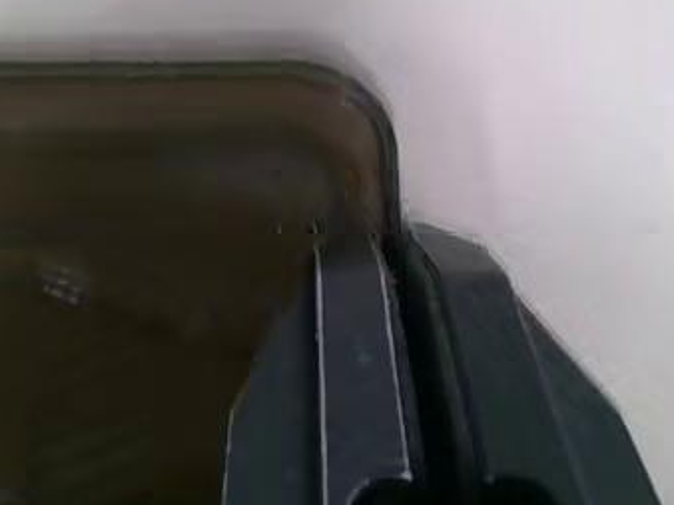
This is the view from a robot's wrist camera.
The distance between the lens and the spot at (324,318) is 0.071 m.
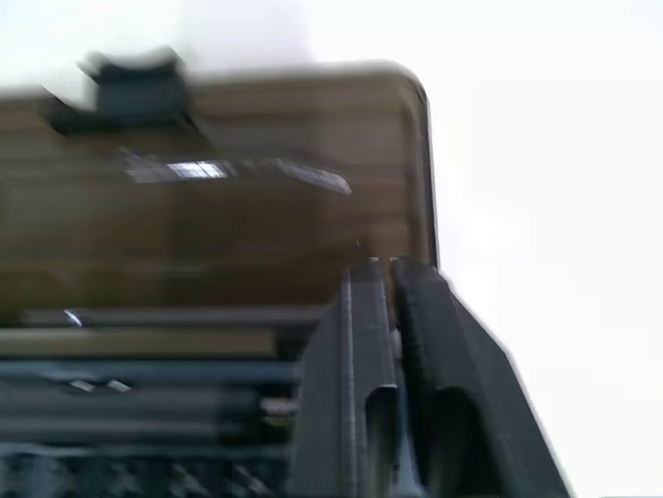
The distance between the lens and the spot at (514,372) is 0.063 m.
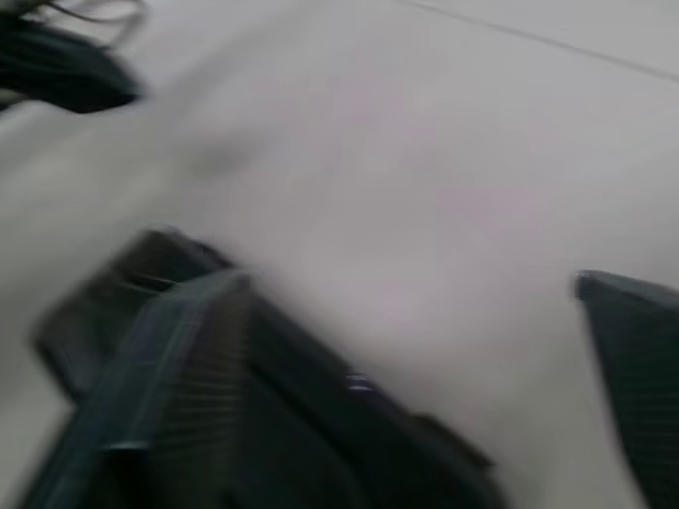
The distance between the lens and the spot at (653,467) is 0.077 m.
